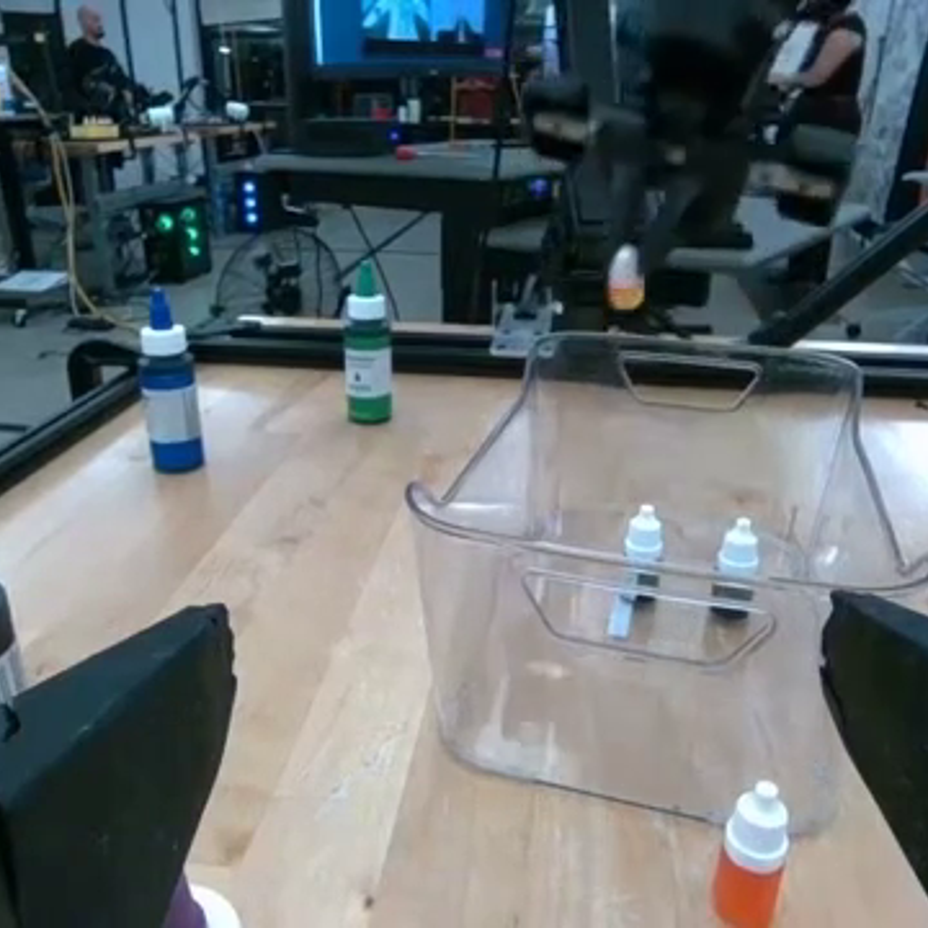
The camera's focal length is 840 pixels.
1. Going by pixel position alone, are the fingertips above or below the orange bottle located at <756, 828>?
Above
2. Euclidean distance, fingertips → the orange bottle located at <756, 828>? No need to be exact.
Roughly 17 cm
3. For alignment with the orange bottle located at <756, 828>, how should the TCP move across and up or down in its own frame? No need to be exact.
8 cm to the right, 12 cm down
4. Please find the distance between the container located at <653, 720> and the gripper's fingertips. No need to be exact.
Roughly 19 cm
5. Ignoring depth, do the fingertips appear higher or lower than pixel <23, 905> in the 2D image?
Higher
